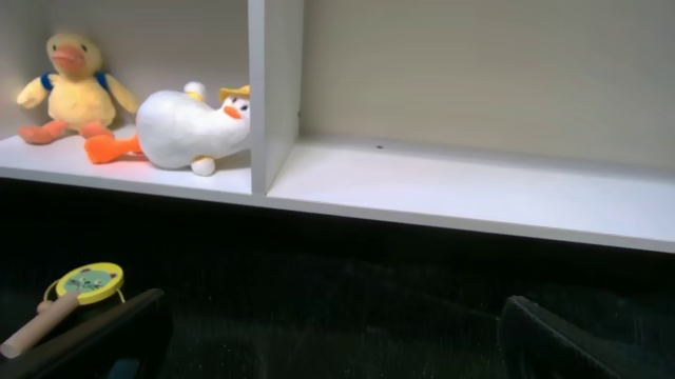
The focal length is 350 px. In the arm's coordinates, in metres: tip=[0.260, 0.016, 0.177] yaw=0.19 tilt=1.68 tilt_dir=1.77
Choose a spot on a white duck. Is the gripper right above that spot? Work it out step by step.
White duck: at (190, 125)
Spot straight below the gripper: below the picture
Error right in the picture: about -0.145 m
Error up in the picture: about 0.218 m
Picture right, in the arm's axes = (cos(yaw), sin(yaw)) = (cos(0.19), sin(0.19)) = (0.982, 0.189)
Picture up, in the arm's axes = (-sin(yaw), cos(yaw)) = (-0.189, 0.982)
Move = error right * picture right + error up * picture up = -0.145 * (0.982, 0.189) + 0.218 * (-0.189, 0.982) = (-0.184, 0.187) m
Goal = tip + move = (0.260, 0.016) + (-0.184, 0.187) = (0.076, 0.203) m
Length of the move = sqrt((-0.184)^2 + 0.187^2) = 0.262 m
Lined up (within 0.02 m)? 0.262 >= 0.02, so no
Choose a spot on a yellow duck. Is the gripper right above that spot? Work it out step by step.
Yellow duck: at (73, 73)
Spot straight below the gripper: below the picture
Error right in the picture: about -0.313 m
Error up in the picture: about 0.301 m
Picture right, in the arm's axes = (cos(yaw), sin(yaw)) = (cos(0.19), sin(0.19)) = (0.982, 0.189)
Picture up, in the arm's axes = (-sin(yaw), cos(yaw)) = (-0.189, 0.982)
Move = error right * picture right + error up * picture up = -0.313 * (0.982, 0.189) + 0.301 * (-0.189, 0.982) = (-0.364, 0.236) m
Goal = tip + move = (0.260, 0.016) + (-0.364, 0.236) = (-0.104, 0.252) m
Length of the move = sqrt((-0.364)^2 + 0.236^2) = 0.434 m
Lined up (within 0.02 m)? 0.434 >= 0.02, so no
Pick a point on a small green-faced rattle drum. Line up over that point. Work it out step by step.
Small green-faced rattle drum: at (72, 292)
Spot straight below the gripper: below the picture
Error right in the picture: about -0.223 m
Error up in the picture: about 0.124 m
Picture right, in the arm's axes = (cos(yaw), sin(yaw)) = (cos(0.19), sin(0.19)) = (0.982, 0.189)
Picture up, in the arm's axes = (-sin(yaw), cos(yaw)) = (-0.189, 0.982)
Move = error right * picture right + error up * picture up = -0.223 * (0.982, 0.189) + 0.124 * (-0.189, 0.982) = (-0.242, 0.080) m
Goal = tip + move = (0.260, 0.016) + (-0.242, 0.080) = (0.018, 0.096) m
Length of the move = sqrt((-0.242)^2 + 0.080^2) = 0.255 m
Already lined up (within 0.02 m)? 0.255 >= 0.02, so no
